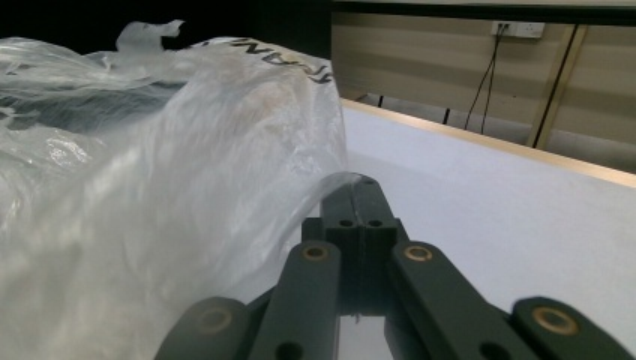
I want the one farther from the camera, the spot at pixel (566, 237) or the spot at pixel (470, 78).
The spot at pixel (470, 78)
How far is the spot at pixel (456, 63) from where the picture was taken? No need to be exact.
1.4 m
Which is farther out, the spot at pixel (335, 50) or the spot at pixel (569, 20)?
The spot at pixel (335, 50)
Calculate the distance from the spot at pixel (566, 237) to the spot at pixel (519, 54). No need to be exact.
1.3 m
